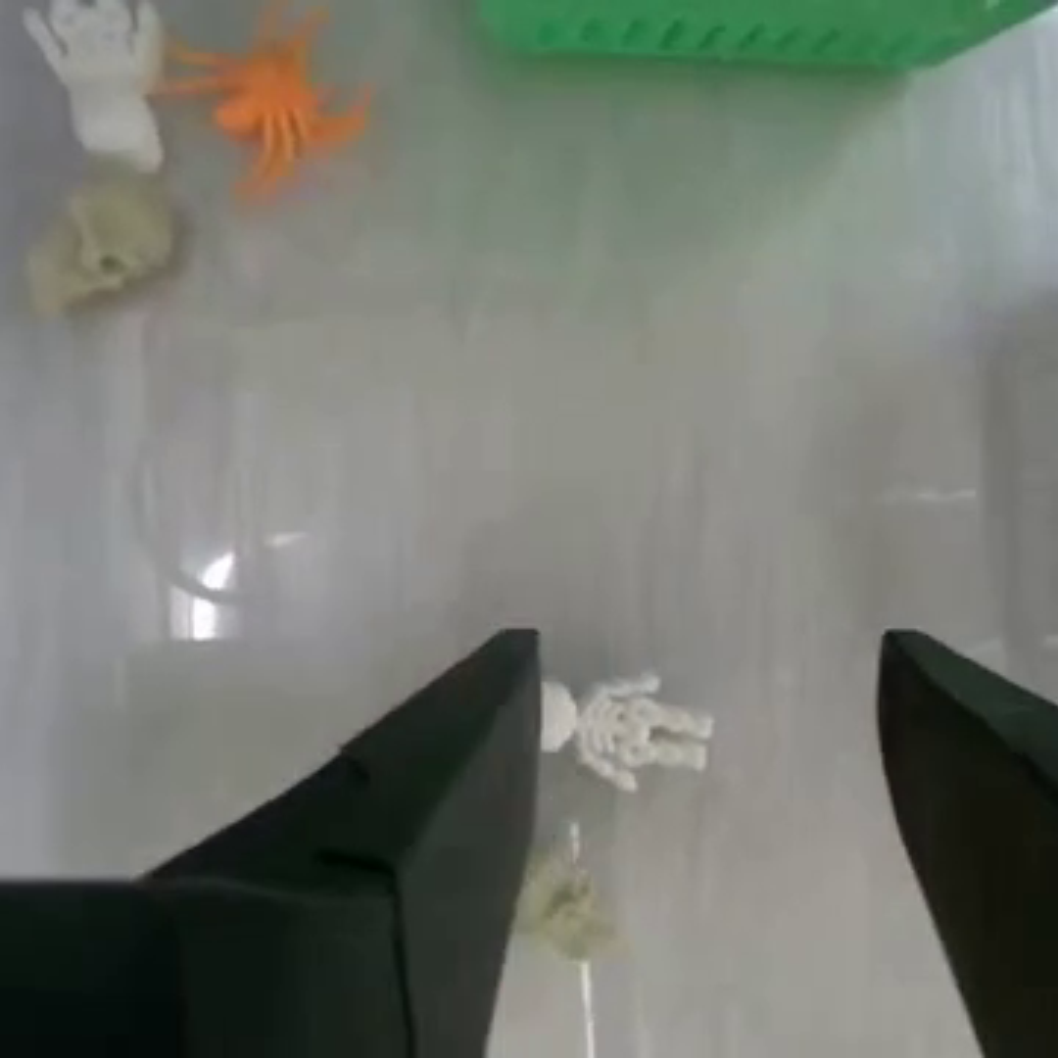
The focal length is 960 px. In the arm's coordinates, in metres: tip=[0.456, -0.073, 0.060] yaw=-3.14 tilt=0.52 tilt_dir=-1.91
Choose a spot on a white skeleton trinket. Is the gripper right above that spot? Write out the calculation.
White skeleton trinket: at (624, 730)
Where the gripper would land: (640, 675)
Offset right in the picture ~ -0.003 m
Offset up in the picture ~ -0.009 m
Picture right, in the arm's axes = (cos(yaw), sin(yaw)) = (cos(-3.14), sin(-3.14)) = (-1.000, -0.002)
Picture up, in the arm's axes = (-sin(yaw), cos(yaw)) = (0.002, -1.000)
Move = offset right * picture right + offset up * picture up = -0.003 * (-1.000, -0.002) + (-0.009) * (0.002, -1.000) = (0.003, 0.009) m
Target = tip + move = (0.456, -0.073) + (0.003, 0.009) = (0.459, -0.064) m
Distance to move = sqrt(0.003**2 + 0.009**2) = 0.009 m
Lined up (within 0.02 m)? 0.009 < 0.02, so yes
